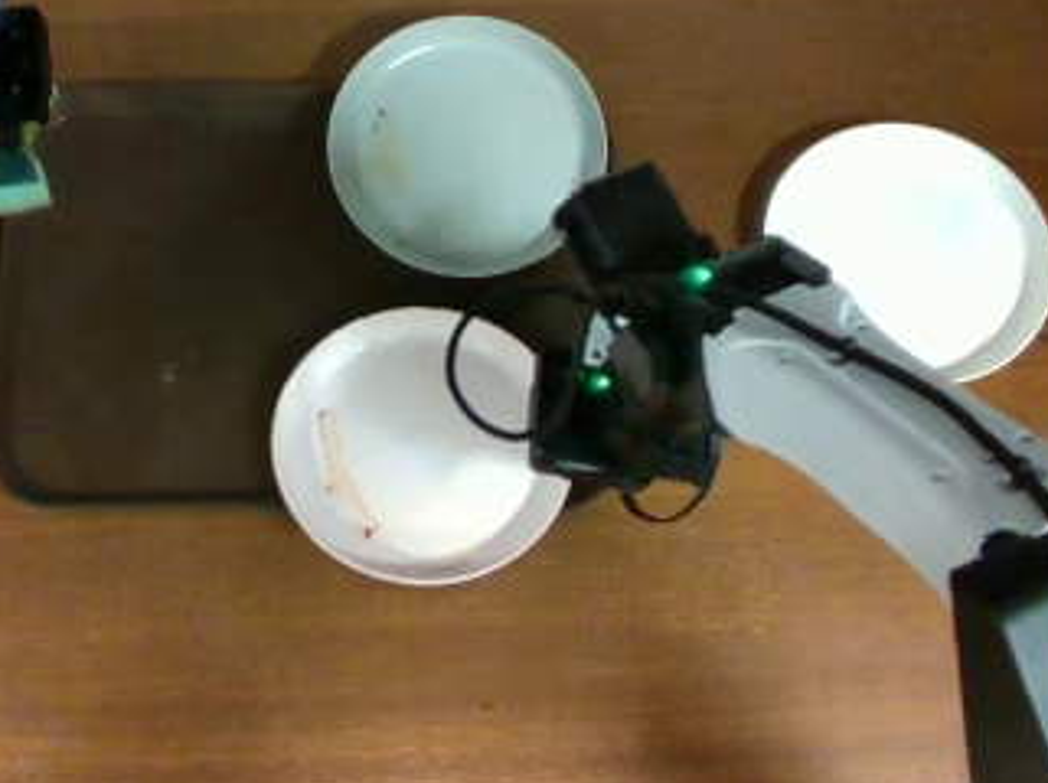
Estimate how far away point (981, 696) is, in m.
0.472
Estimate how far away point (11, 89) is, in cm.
78.5
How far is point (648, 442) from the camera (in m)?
0.768
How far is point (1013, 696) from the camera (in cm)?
45.1
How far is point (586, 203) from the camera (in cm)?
74.0
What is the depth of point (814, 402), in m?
0.566
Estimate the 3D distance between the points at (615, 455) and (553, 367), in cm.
5.8
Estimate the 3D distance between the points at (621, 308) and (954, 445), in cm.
25.0
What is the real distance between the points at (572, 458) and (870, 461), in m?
0.268
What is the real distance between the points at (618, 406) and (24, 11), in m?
0.376
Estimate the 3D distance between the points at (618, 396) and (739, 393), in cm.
15.3
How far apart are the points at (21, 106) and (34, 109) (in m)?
0.007
